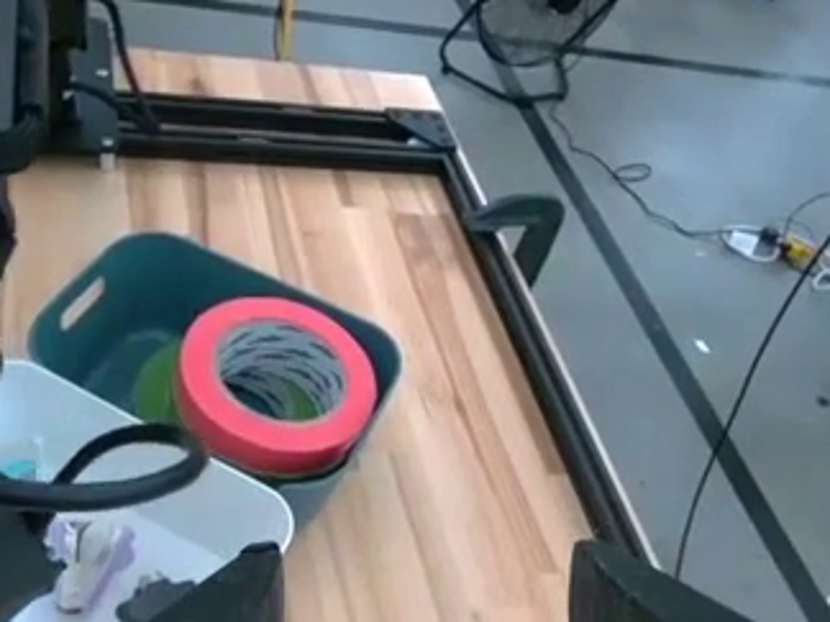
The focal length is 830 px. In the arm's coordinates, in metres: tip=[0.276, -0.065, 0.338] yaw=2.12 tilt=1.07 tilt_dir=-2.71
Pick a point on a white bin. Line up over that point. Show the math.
White bin: pixel (42, 415)
Going straight down, the gripper lands: below the picture
Error right in the picture ≈ -0.132 m
Error up in the picture ≈ 0.258 m
Picture right, in the arm's axes = (cos(yaw), sin(yaw)) = (cos(2.12), sin(2.12)) = (-0.522, 0.853)
Picture up, in the arm's axes = (-sin(yaw), cos(yaw)) = (-0.853, -0.522)
Move = error right * picture right + error up * picture up = -0.132 * (-0.522, 0.853) + 0.258 * (-0.853, -0.522) = (-0.151, -0.247) m
Goal = tip + move = (0.276, -0.065) + (-0.151, -0.247) = (0.125, -0.312) m
Distance to move = sqrt((-0.151)^2 + (-0.247)^2) = 0.289 m
Lined up before the move (within 0.02 m)? 0.289 >= 0.02, so no
